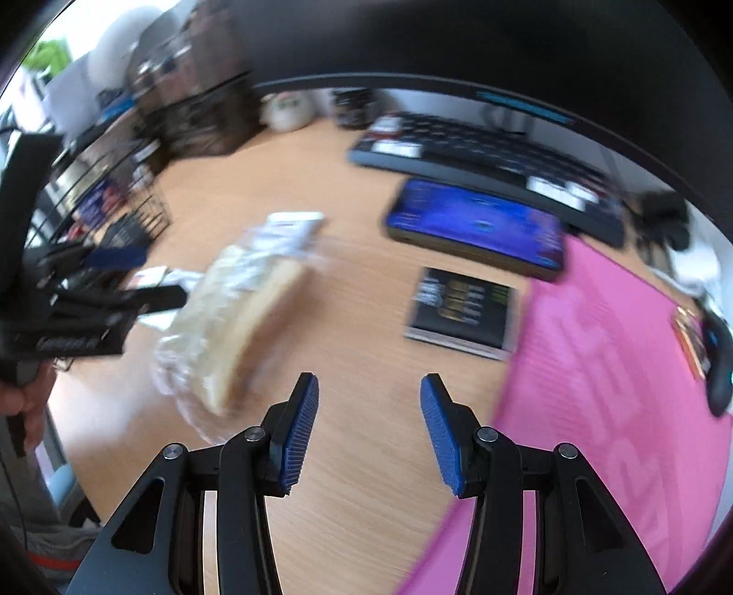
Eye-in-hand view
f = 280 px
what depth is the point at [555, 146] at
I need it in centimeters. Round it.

Looks like 26 cm.

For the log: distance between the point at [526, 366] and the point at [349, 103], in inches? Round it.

Close to 15 in.

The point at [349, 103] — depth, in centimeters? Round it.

It's 31 cm away.

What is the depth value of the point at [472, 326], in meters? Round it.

Somewhere near 0.15 m.

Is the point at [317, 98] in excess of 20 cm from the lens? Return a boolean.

True

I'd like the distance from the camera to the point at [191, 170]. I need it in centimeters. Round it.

Roughly 36 cm.

